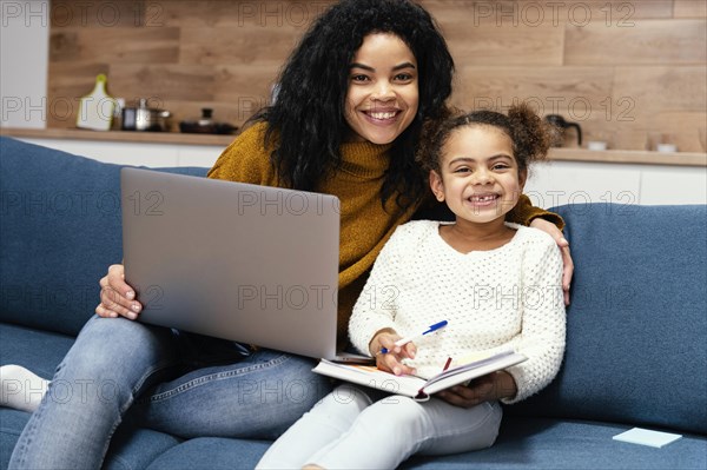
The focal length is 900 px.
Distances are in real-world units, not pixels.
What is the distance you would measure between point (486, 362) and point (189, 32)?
2984 millimetres

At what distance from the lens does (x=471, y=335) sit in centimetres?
156

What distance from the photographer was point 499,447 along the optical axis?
151 cm

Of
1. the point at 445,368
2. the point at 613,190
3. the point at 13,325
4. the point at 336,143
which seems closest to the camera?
the point at 445,368

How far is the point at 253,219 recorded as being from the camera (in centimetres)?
145

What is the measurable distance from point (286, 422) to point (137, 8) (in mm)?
2960

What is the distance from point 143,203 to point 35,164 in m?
0.77

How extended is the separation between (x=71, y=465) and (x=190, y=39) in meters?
2.85

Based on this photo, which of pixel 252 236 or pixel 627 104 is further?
pixel 627 104

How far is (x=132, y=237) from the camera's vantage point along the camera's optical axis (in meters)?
1.57

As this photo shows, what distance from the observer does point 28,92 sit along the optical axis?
4.28 metres

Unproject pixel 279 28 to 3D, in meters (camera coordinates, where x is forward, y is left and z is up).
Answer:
(3.78, 0.31, 0.86)

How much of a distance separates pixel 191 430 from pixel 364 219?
1.71ft

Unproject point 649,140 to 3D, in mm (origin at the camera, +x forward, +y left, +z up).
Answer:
(3229, -1060, 337)

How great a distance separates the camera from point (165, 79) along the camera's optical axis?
4016 mm

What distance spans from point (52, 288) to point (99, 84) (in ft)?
7.09

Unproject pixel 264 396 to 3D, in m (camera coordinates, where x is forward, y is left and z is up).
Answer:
(1.54, 0.15, -0.28)

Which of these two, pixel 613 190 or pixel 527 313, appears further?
pixel 613 190

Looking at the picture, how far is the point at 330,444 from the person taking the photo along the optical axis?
52.6 inches

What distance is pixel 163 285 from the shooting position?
1.58 m

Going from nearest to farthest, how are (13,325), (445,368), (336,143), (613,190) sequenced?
(445,368) → (336,143) → (13,325) → (613,190)

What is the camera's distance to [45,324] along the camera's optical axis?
6.92ft

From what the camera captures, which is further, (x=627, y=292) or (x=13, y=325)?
(x=13, y=325)
